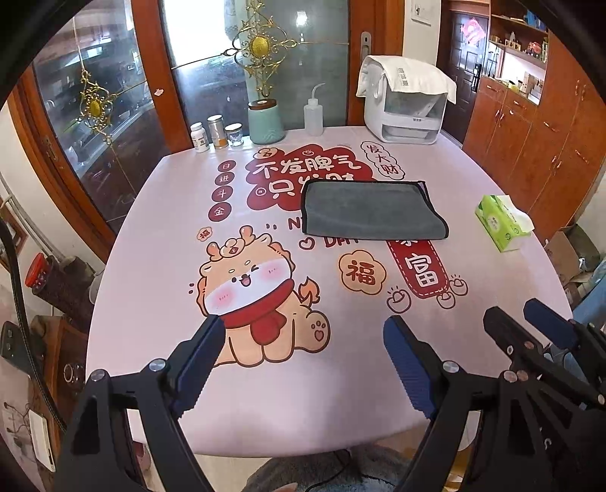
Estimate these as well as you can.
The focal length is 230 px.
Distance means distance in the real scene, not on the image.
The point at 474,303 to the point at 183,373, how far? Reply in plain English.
About 45.0 cm apart.
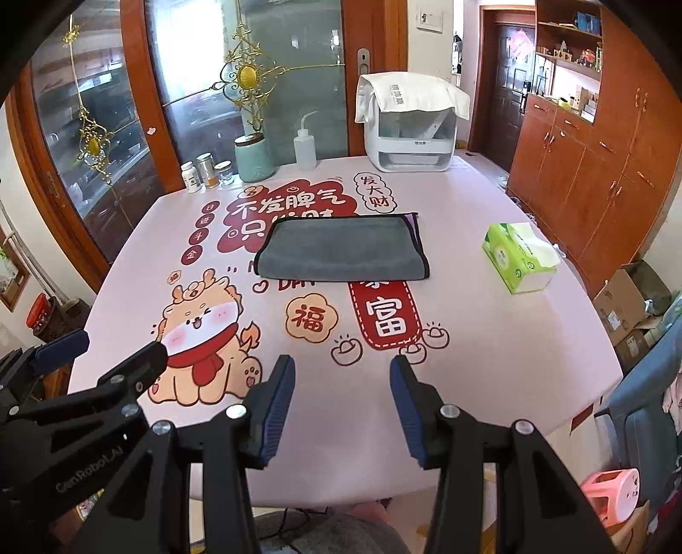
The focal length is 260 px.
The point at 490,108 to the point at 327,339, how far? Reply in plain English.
About 350.4 cm apart.
